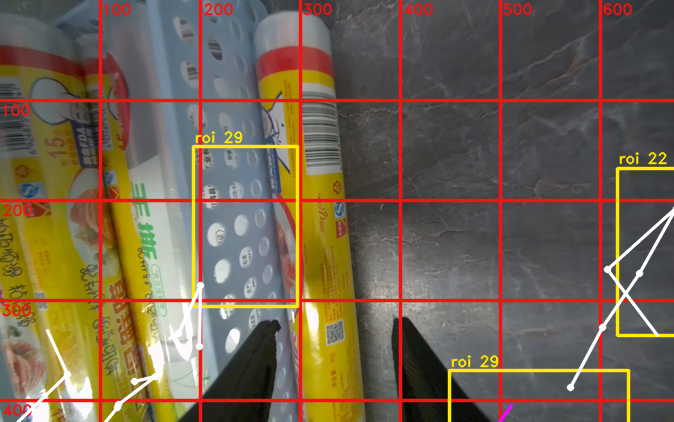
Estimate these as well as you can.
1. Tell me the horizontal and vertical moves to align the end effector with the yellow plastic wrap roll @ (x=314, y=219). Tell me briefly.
About 10 millimeters to the left and 30 millimeters up.
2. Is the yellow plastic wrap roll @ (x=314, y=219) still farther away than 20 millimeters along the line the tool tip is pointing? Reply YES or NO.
YES
